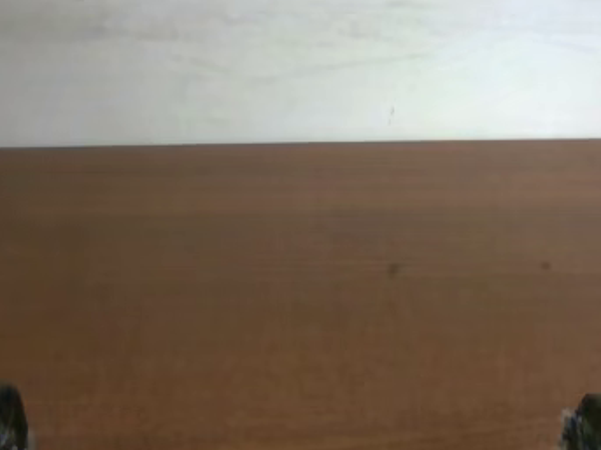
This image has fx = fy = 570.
Is the surface at (377, 286) nearer than 20 centimetres to the camera or not? (yes/no)
no

For the log: distance between the surface at (526, 35) and the surface at (584, 359)? Give it in cm.
37.3

Give me the depth of the surface at (584, 359). Give it in cm.
34.2

Depth reading at the surface at (363, 158)? Give it in cm.
59.2

Measure how far the surface at (25, 2) and the surface at (195, 391) are from each other. Give it in cm.
43.4

Which sits closer to the camera, the surface at (195, 391) or the surface at (134, 90), in this frame?
surface at (195, 391)

What is the depth value of the surface at (526, 35)? Give it in cm.
58.2

camera to the surface at (25, 2) distance pls
Give it in cm.
54.7

